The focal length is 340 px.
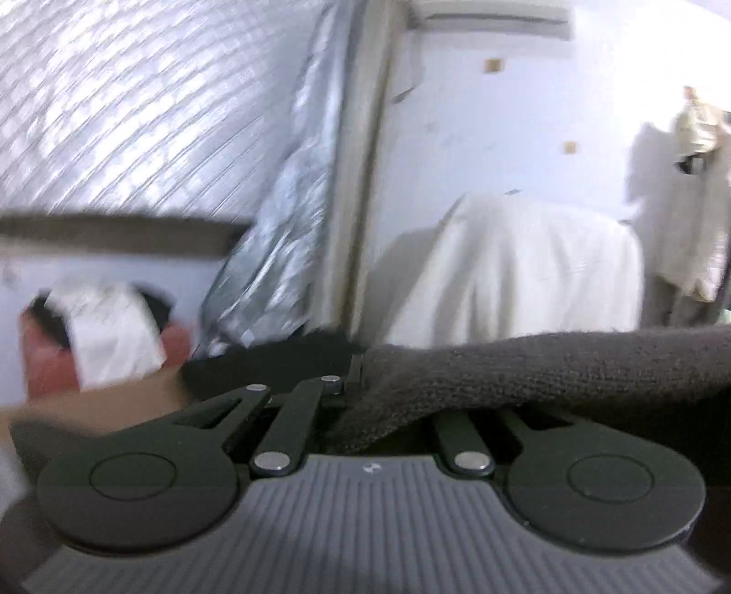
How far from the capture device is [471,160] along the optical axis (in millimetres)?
1554

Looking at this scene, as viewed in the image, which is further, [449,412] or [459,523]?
[449,412]

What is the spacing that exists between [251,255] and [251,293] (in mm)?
152

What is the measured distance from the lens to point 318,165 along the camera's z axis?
1377mm

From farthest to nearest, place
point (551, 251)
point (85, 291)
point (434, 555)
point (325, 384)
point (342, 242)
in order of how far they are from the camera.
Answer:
1. point (342, 242)
2. point (551, 251)
3. point (85, 291)
4. point (325, 384)
5. point (434, 555)

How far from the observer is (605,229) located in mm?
931

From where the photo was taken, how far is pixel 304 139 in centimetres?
132.6

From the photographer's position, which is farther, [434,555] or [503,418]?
[503,418]

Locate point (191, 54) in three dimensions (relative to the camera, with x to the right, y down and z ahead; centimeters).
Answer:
(-54.7, -75.6, 74.2)

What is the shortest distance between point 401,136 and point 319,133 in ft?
1.798

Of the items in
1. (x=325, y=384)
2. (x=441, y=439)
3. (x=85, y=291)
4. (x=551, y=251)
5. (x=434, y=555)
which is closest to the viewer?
(x=434, y=555)

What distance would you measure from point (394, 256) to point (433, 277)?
1.609 feet

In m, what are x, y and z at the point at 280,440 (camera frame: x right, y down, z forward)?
(-0.020, 0.031, 0.071)

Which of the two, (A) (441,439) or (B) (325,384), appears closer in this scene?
(A) (441,439)

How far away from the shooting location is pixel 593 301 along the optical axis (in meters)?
0.932

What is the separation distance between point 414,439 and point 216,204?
45.34 inches

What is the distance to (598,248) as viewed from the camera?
3.074ft

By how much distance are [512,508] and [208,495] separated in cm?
5.4

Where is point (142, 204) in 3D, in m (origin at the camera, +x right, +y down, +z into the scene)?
(-0.658, -0.278, 0.806)

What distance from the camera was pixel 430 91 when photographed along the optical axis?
1.645m

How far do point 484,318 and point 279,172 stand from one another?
955mm

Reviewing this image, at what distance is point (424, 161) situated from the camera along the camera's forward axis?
1.657 meters

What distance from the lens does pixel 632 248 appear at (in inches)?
35.04
